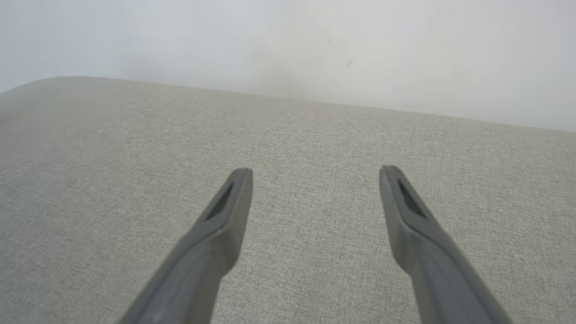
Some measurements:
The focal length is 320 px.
Q1. Report the depth value at the surface at (487, 130).
Options: 13.0 in | 4.0 in | 7.2 in | 23.3 in
A1. 13.0 in

Q2. how far away is the surface at (214, 252) from the camera in this shot
Options: 0.8 in | 3.3 in | 1.3 in | 2.0 in
A2. 3.3 in

Q3. Say the depth of the surface at (146, 150).
Options: 13.4 in | 28.4 in
A3. 13.4 in

Q4. How far does the camera sit from the surface at (88, 153)?
Options: 40.3 in | 13.7 in | 23.5 in | 7.9 in
A4. 13.7 in

Q5. In three-dimensional space, how far apart are the surface at (88, 153) and the surface at (76, 303)?
Options: 3.5 in | 6.9 in | 13.4 in | 26.1 in
A5. 6.9 in

Q6. Which is the more faraway one, the surface at (467, 156) or the surface at (527, 224)?
Options: the surface at (467, 156) | the surface at (527, 224)
A6. the surface at (467, 156)

Q7. Range to the surface at (76, 303)?
Options: 69.9 in | 34.8 in | 8.6 in | 17.3 in
A7. 8.6 in

